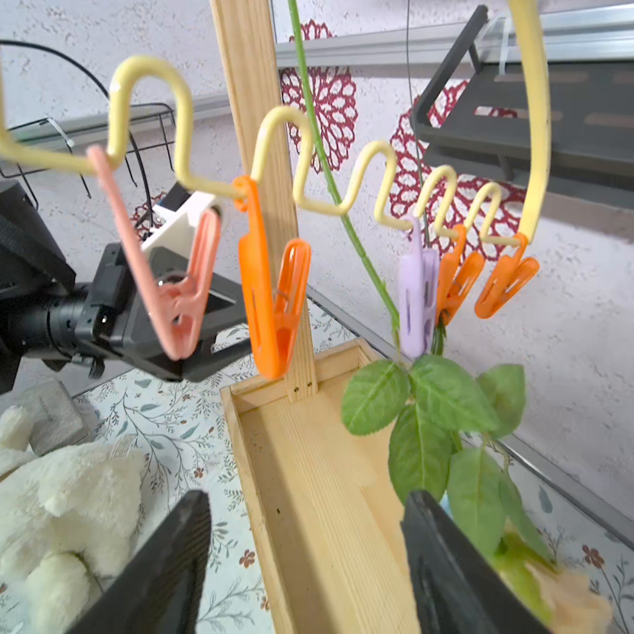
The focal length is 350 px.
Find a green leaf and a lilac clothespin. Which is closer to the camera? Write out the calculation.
Green leaf: at (375, 394), depth: about 23.3 cm
Lilac clothespin: at (417, 265), depth: about 20.6 cm
Comparison: 20.6 < 23.3
Closer: lilac clothespin
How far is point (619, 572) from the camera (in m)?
0.35
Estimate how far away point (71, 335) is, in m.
0.24
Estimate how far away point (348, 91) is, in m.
0.52
